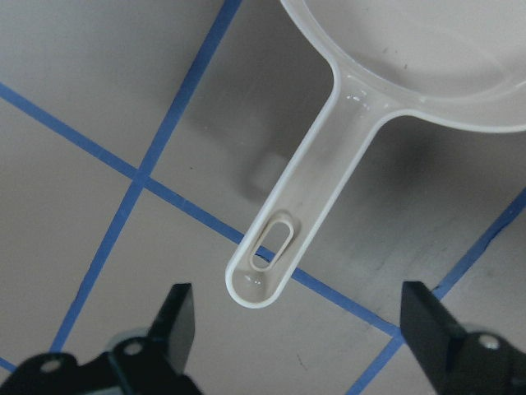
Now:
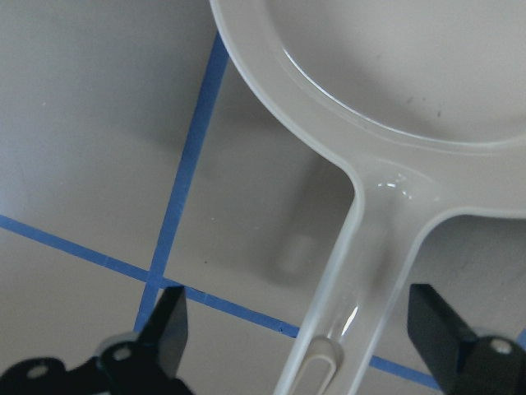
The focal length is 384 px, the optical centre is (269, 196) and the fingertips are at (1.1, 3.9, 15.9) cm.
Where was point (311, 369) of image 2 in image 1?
[273, 233]
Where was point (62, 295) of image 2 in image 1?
[52, 183]
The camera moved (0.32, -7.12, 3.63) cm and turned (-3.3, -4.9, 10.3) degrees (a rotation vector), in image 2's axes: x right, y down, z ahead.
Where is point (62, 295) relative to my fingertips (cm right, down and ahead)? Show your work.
Same point in image 1: (52, 183)
Lens distortion: small
Without the rotation = (52, 183) rotated by (3.3, 4.9, -10.3) degrees = (92, 197)
Parallax in y = 197 - 295 = -98 px
Pixels from centre = 197 - 196 = 1 px
Depth = (focal length * move down - pixels from centre * move ahead) / parallax = (384 * (-7.12) - 1 * 3.63) / (-98) = (-2734.08 - 3.63) / (-98) = -2737.71 / (-98) = 27.9 cm
Right of the camera = (x - centre x) * depth / focal length = (62 - 269) * 27.9 / 384 = -15.0 cm
Down from the camera = (y - centre y) * depth / focal length = (295 - 196) * 27.9 / 384 = 7.2 cm
Offset = (right, down, depth) - fingertips = (-15.0, 7.2, 27.9) - (1.1, 3.9, 15.9) = (-16.1, 3.3, 12.0) cm
Between the fingers? no
